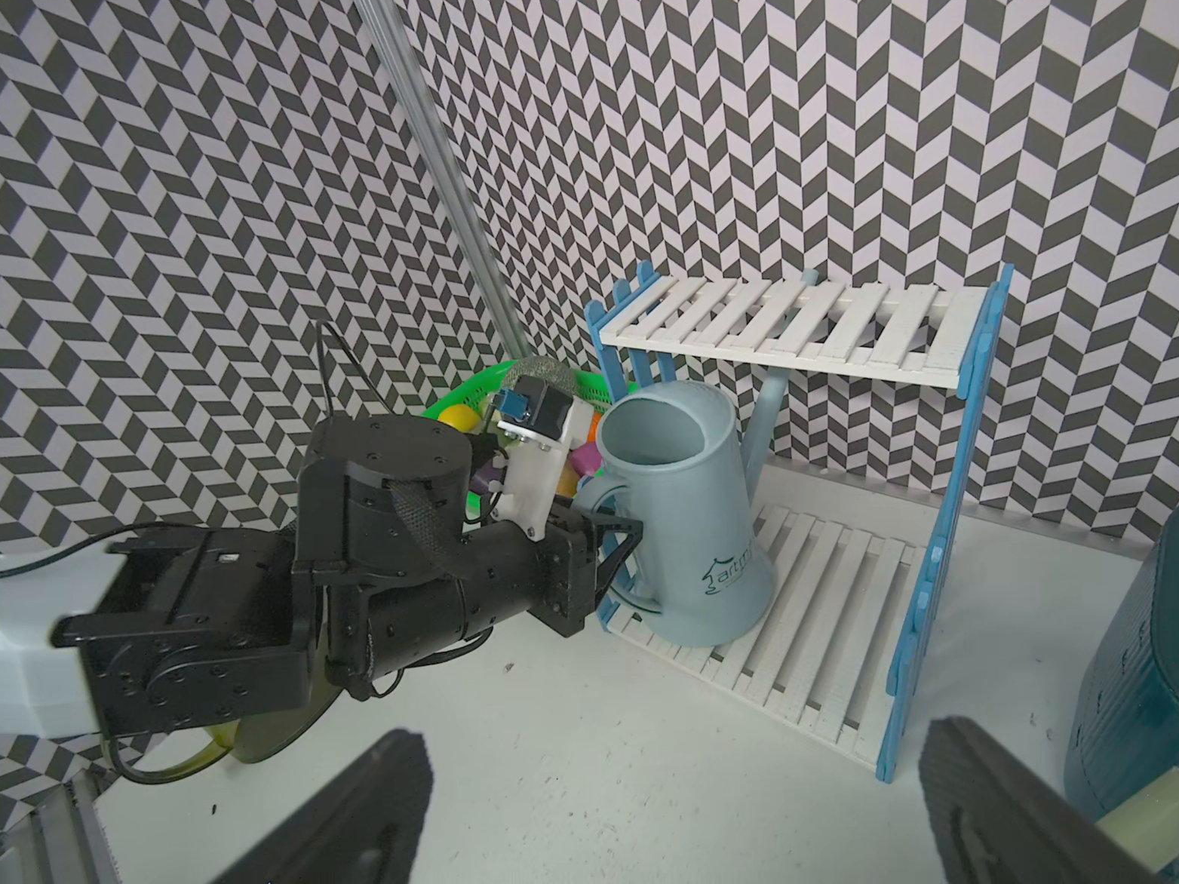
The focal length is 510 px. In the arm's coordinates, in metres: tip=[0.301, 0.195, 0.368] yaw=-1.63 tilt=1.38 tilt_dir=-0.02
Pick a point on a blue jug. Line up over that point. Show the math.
Blue jug: at (692, 527)
Going straight down, the gripper lands: below the image
Offset right in the image ~ 0.011 m
Offset up in the image ~ 0.212 m
Image right, in the arm's axes = (cos(yaw), sin(yaw)) = (cos(-1.63), sin(-1.63)) = (-0.059, -0.998)
Image up, in the arm's axes = (-sin(yaw), cos(yaw)) = (0.998, -0.059)
Move = offset right * image right + offset up * image up = 0.011 * (-0.059, -0.998) + 0.212 * (0.998, -0.059) = (0.211, -0.023) m
Goal = tip + move = (0.301, 0.195) + (0.211, -0.023) = (0.512, 0.172) m
Distance to move = sqrt(0.211**2 + (-0.023)**2) = 0.212 m
Lined up already (within 0.02 m)? 0.212 >= 0.02, so no
